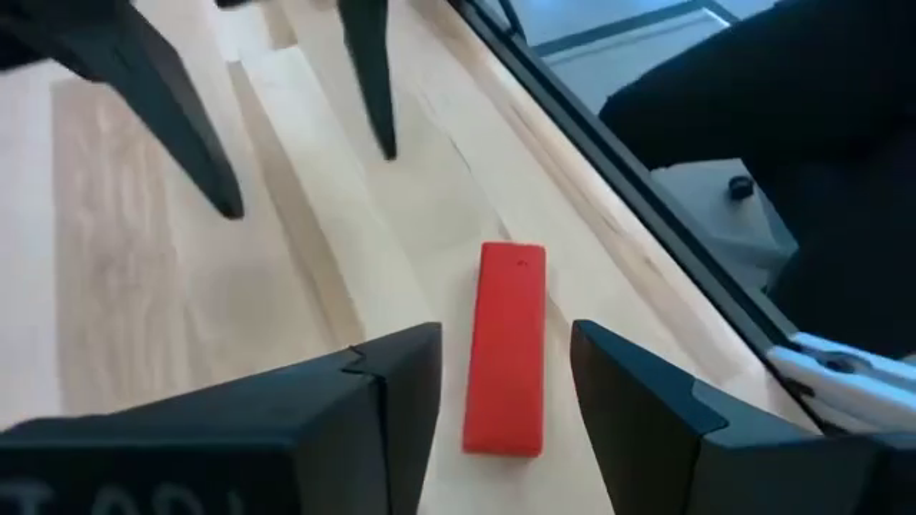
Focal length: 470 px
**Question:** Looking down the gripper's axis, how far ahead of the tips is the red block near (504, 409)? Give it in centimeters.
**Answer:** About 2.4 centimeters, forward only.

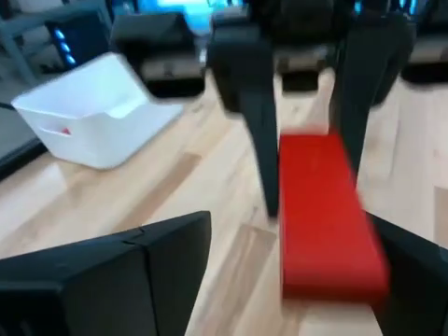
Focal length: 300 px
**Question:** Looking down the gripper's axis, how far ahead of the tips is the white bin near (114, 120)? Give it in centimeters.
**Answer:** About 26.6 centimeters, forward only.

